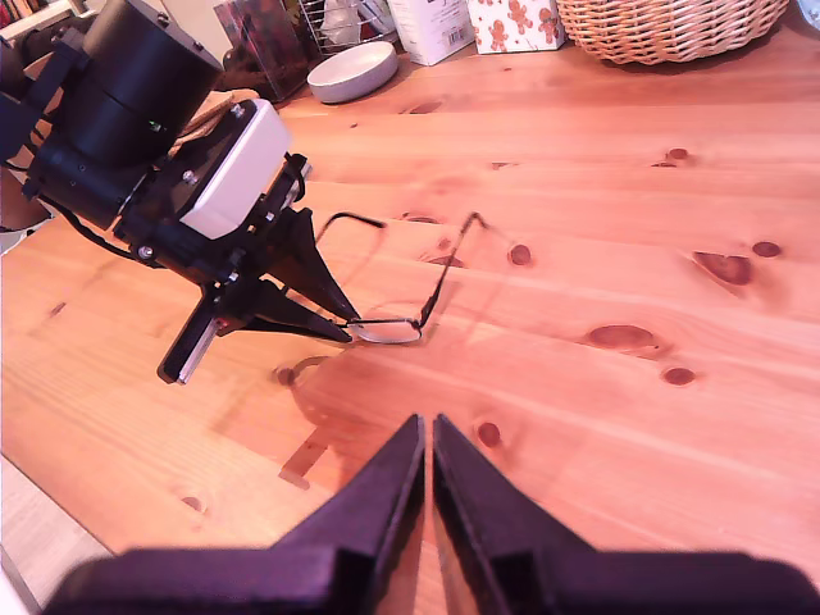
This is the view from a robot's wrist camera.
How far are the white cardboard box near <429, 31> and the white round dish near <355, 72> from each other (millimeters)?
118
